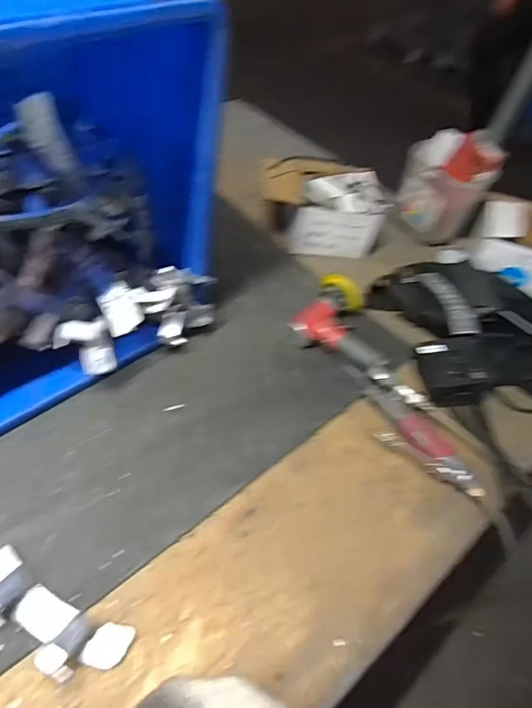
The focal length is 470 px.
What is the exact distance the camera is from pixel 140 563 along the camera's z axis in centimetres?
48.2

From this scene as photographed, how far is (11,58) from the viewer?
516 mm

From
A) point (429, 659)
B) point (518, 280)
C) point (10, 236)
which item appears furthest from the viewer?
point (429, 659)

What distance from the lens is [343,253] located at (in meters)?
0.836

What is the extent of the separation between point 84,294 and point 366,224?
1.586 feet

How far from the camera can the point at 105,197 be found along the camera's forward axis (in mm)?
533

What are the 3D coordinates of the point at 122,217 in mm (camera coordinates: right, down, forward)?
(-158, -151, 499)

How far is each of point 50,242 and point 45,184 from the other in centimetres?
10.9

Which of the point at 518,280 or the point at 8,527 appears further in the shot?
the point at 518,280

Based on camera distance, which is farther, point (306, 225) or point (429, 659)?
point (429, 659)

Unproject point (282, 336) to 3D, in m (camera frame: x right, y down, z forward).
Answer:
(0.021, -0.028, 0.677)

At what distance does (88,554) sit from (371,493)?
0.317m

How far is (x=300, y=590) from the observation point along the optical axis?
493 millimetres

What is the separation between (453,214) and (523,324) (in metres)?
0.265

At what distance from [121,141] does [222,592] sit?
1.670 ft

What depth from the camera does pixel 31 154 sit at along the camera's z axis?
47.3cm

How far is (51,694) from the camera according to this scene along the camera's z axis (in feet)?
1.330

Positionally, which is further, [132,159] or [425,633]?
[425,633]

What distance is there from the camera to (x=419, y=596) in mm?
506

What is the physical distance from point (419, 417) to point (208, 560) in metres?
0.312

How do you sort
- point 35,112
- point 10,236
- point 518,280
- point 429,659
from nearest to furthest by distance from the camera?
1. point 35,112
2. point 10,236
3. point 518,280
4. point 429,659

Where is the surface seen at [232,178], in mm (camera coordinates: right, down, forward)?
(-66, -341, 889)

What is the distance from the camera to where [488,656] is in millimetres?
1135
